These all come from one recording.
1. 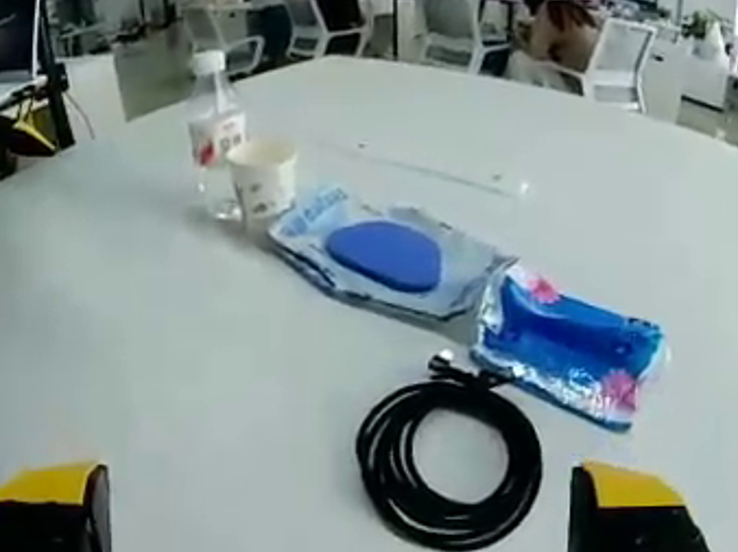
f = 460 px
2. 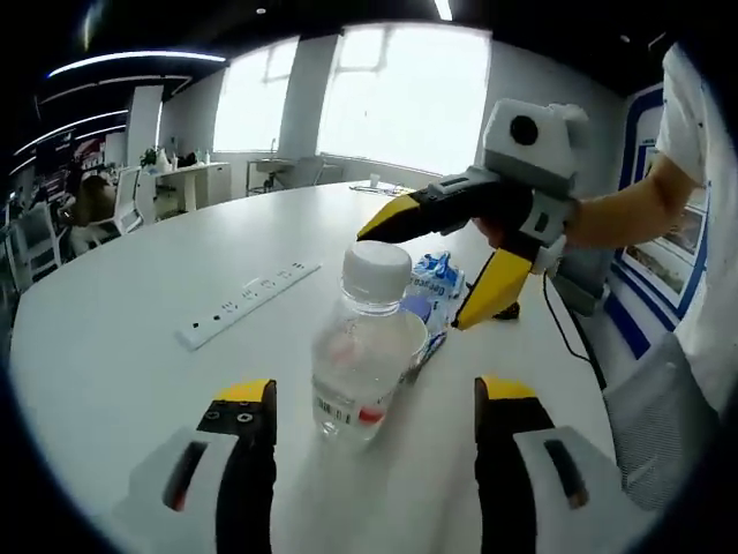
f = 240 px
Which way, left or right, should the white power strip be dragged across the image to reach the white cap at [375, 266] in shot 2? right
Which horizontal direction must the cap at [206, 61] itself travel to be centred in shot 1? right
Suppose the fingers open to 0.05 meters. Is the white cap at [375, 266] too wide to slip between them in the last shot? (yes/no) no
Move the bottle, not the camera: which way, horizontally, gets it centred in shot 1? right
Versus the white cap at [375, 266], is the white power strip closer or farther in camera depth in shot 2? farther
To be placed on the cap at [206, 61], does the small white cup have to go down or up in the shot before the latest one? up
